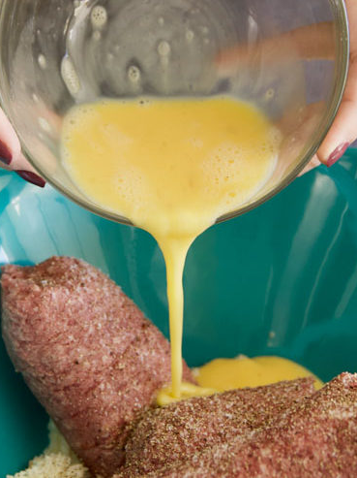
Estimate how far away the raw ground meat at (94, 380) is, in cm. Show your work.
Endpoints: (2, 267), (124, 444)
Physical span ≈ 10.6 cm
Span in pixels = √((124 - 2)² + (444 - 267)²) = 215 px
Focal length ≈ 1070 px
Depth = focal length × physical span / span in pixels = 1070 × 10.6 / 215 = 52.8 cm
